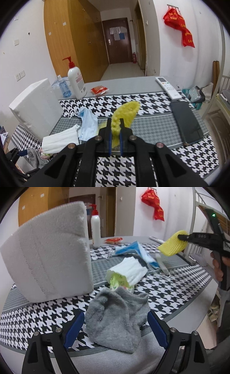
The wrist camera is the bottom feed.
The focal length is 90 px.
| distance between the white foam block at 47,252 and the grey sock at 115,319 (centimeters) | 13.7 |
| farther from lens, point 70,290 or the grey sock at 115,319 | point 70,290 |
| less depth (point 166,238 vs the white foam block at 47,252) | white foam block at 47,252 |
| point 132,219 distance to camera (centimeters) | 111.4 |
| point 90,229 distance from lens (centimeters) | 301.5 |
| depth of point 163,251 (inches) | 8.8 |
